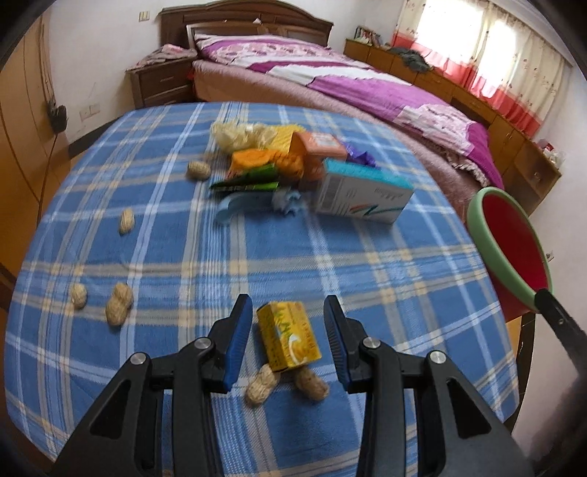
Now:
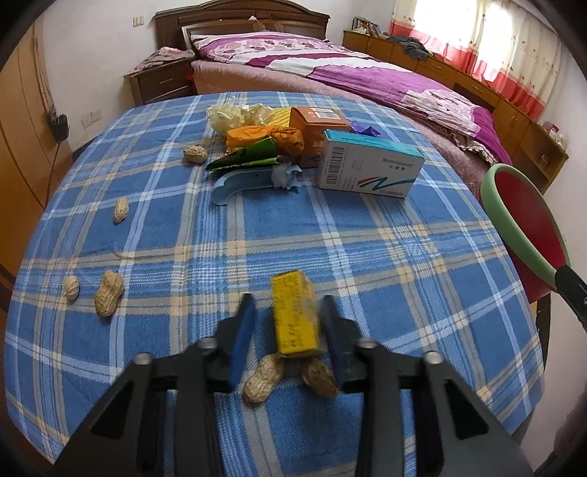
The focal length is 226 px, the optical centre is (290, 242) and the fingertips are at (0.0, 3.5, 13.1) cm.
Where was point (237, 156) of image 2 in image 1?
[241, 179]
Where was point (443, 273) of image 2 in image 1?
[423, 295]
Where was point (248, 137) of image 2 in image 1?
[252, 163]
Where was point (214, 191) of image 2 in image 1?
[218, 212]
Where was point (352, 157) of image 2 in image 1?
[347, 187]
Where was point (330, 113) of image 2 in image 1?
[329, 141]
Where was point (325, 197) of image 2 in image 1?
[320, 221]
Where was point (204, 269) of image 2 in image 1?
[210, 286]
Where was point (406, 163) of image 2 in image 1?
[396, 193]
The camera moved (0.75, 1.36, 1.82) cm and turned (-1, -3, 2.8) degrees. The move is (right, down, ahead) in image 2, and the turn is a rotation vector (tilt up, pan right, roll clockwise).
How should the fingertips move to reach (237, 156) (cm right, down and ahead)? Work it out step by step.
Same point in image 1: (241, 179)
Lens distortion: too large to triangulate
Depth by eye ≈ 17.0 cm
Right of the camera ≈ -4.3 cm
Down from the camera ≈ -7.0 cm
From the fingertips = (right, down, depth) - fingertips = (-4.3, -7.0, 17.0) - (0.0, 3.5, 13.1) = (-4.3, -10.5, 3.9) cm
If I closed now, would that point be between the fingertips? no
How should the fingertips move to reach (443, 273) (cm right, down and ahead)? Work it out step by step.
Same point in image 1: (423, 295)
Lens distortion: too large to triangulate
Depth by eye ≈ 15.2 cm
Right of the camera ≈ 12.4 cm
Down from the camera ≈ 2.5 cm
From the fingertips = (right, down, depth) - fingertips = (12.4, 2.5, 15.2) - (0.0, 3.5, 13.1) = (12.4, -1.0, 2.1) cm
If I closed now, would that point be between the fingertips? no
